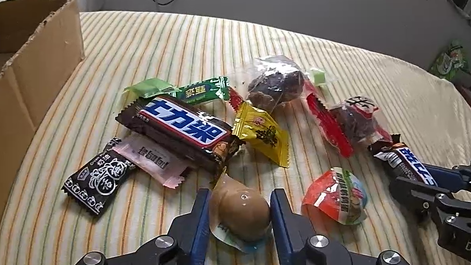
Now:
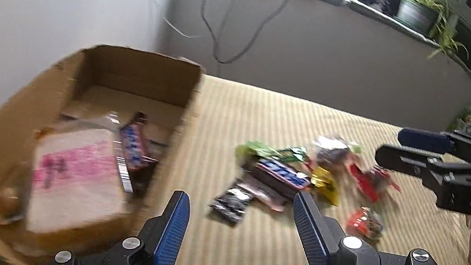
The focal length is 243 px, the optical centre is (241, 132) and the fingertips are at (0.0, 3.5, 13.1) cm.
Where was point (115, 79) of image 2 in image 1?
[3, 42]
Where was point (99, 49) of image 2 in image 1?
out of view
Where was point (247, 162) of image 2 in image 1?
[126, 111]
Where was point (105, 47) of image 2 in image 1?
out of view
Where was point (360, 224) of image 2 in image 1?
[326, 200]
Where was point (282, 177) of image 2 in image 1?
[176, 128]
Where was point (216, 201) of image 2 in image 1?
[71, 181]
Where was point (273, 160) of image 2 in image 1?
[165, 102]
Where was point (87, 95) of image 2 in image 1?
out of view
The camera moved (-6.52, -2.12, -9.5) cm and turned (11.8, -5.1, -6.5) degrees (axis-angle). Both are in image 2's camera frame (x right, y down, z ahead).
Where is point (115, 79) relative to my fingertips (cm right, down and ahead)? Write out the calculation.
Same point in image 1: (3, 42)
Lens distortion: too large to triangulate
Depth ≈ 28.6 cm
Right of the camera ≈ -16.8 cm
Down from the camera ≈ -7.0 cm
Offset = (right, down, depth) - fingertips = (-16.8, -7.0, 28.6) - (0.0, 3.5, 13.1) = (-16.8, -10.5, 15.5) cm
Between the fingers? no
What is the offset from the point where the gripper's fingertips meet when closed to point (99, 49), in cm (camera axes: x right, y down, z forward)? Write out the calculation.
Same point in image 1: out of view, so can't triangulate
Depth ≈ 26.1 cm
Right of the camera ≈ -18.3 cm
Down from the camera ≈ -10.7 cm
Offset = (right, down, depth) - fingertips = (-18.3, -10.7, 26.1) - (0.0, 3.5, 13.1) = (-18.3, -14.2, 13.0) cm
Between the fingers? no
